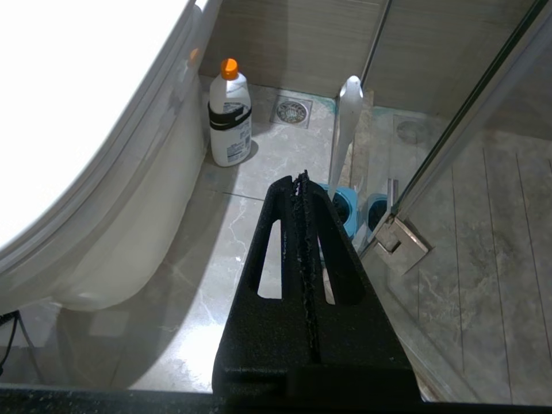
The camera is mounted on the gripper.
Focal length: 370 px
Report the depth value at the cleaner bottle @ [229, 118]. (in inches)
The depth is 27.9 in.
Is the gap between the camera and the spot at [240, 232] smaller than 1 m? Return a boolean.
True
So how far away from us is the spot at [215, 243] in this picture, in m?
That's 0.744 m.
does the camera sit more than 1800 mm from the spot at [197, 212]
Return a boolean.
False
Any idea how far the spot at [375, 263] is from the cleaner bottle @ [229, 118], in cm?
My estimate is 38.1 cm.
